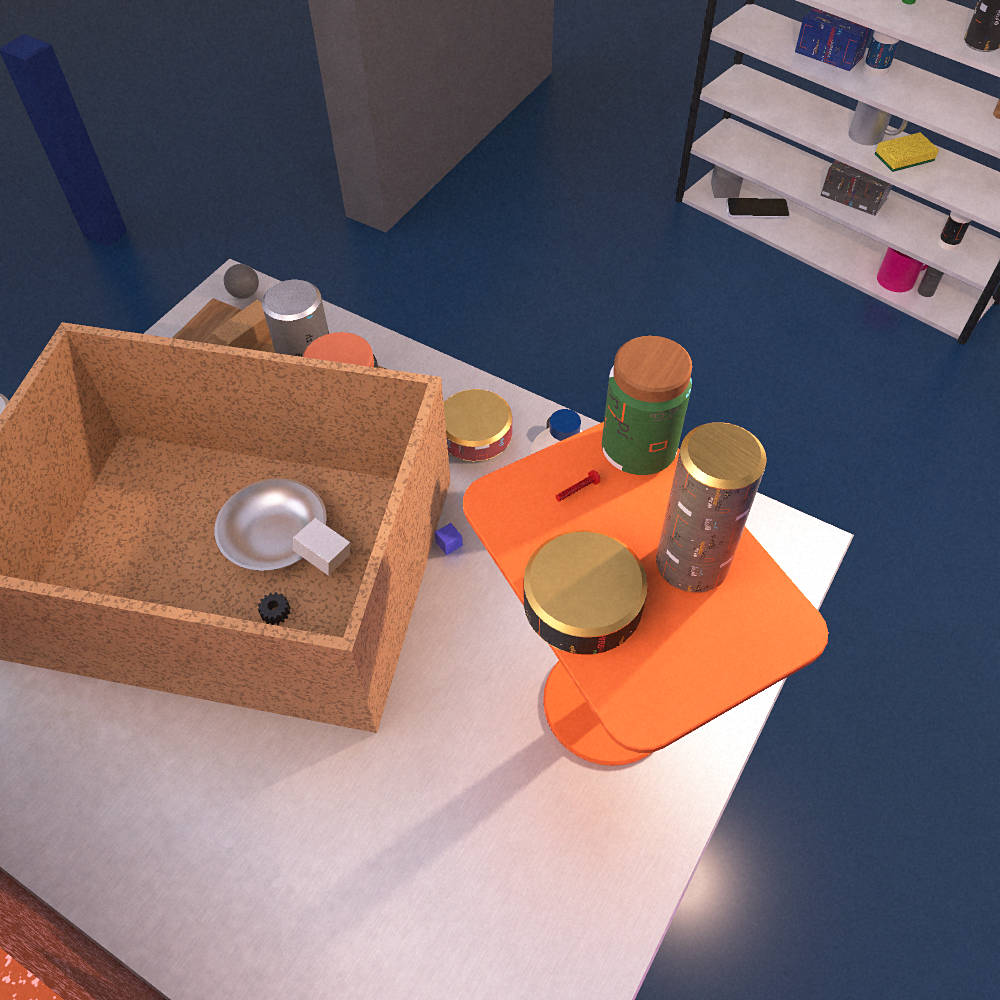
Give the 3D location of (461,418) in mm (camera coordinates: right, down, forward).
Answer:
(-43, -92, 1072)

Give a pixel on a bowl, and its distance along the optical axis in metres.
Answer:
[266,523], 1.025 metres

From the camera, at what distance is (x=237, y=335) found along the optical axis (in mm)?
1163

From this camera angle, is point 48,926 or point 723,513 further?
point 48,926

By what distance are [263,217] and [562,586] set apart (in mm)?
2002

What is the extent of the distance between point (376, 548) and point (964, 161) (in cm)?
178.3

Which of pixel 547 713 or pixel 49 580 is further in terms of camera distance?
pixel 49 580

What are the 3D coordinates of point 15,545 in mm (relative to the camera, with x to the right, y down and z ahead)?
(-479, 45, 942)

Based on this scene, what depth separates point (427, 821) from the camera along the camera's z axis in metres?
0.846

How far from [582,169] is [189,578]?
6.057ft

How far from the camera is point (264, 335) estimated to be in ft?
3.930

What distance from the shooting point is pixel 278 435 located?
3.419 feet

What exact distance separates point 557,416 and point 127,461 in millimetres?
507

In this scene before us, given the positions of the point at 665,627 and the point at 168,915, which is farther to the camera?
the point at 168,915

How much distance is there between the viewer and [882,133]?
202.9 cm

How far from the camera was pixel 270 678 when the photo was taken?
83.7 cm

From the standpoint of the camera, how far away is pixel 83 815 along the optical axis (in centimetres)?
85.3

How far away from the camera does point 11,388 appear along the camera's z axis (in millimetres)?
2060
